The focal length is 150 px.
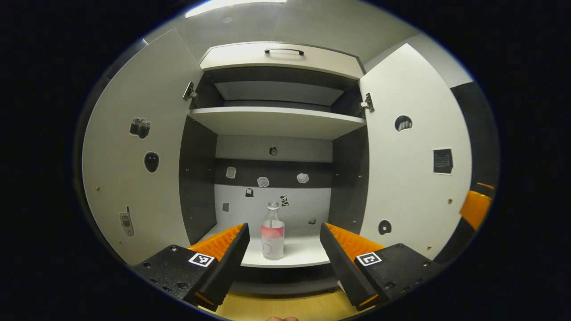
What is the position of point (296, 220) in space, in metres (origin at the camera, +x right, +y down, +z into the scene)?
(0.049, 0.273, 0.543)

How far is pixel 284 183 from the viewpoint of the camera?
54.7 cm

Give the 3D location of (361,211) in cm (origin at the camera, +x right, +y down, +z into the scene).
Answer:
(20.6, 14.9, 32.4)

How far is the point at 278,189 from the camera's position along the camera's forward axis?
0.545 m

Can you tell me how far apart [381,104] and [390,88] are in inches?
2.03

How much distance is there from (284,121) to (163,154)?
1.028 feet

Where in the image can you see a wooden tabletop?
(285,307)

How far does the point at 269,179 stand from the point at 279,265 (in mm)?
353

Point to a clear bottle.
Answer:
(272,232)

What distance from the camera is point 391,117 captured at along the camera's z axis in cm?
22.0

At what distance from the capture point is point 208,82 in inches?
13.16

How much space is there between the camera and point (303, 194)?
1.793 feet

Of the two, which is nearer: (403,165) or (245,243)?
(245,243)

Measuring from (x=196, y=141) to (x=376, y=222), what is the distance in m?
0.532

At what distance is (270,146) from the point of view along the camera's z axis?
0.551m

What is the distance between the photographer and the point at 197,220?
360 millimetres

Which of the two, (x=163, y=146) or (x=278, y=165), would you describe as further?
(x=278, y=165)

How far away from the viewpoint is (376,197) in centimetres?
26.6

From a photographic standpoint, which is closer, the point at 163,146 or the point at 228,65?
the point at 163,146

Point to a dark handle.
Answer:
(301, 52)
